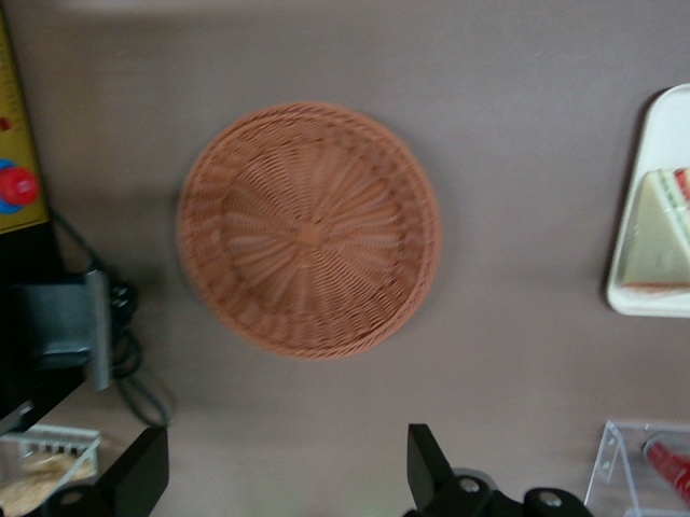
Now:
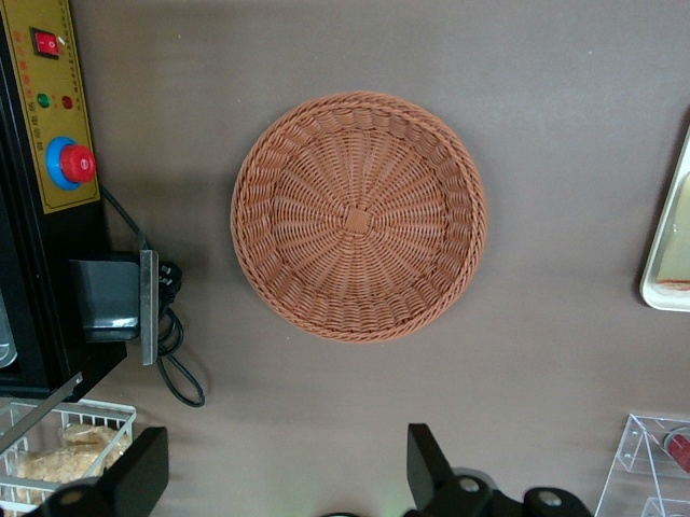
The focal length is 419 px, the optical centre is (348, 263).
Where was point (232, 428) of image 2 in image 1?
[199, 450]
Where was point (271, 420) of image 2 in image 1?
[238, 441]
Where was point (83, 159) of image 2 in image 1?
[21, 182]
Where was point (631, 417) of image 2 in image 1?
[608, 425]
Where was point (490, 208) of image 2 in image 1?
[446, 216]
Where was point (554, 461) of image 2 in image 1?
[532, 473]
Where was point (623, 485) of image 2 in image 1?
[604, 496]
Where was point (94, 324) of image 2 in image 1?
[43, 350]
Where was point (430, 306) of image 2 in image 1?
[389, 319]
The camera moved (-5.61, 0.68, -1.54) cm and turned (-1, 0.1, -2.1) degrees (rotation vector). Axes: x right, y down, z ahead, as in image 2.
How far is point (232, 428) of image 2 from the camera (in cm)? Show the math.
Same point in image 1: (199, 450)
Lens distortion: small
Corrected for the turn = (199, 450) rotated by (1, -0.1, 2.1) degrees = (193, 436)
Disparity in x = 193 - 232 = -39 px
Pixels from centre = 193 - 348 = -155 px
Depth = (focal length × move right - pixels from centre × move ahead) / disparity = (419 × (-5.61) - (-155) × (-1.54)) / (-39) = (-2350.59 - 238.7) / (-39) = -2589.29 / (-39) = 66.4 cm
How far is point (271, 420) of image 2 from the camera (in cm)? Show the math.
Same point in image 1: (238, 441)
Lens distortion: small
Corrected for the turn = (238, 441) rotated by (1, -0.1, 2.1) degrees = (232, 428)
Disparity in x = 232 - 271 = -39 px
Pixels from centre = 232 - 348 = -116 px
Depth = (focal length × move right - pixels from centre × move ahead) / disparity = (419 × (-5.61) - (-116) × (-1.54)) / (-39) = (-2350.59 - 178.64) / (-39) = -2529.23 / (-39) = 64.9 cm
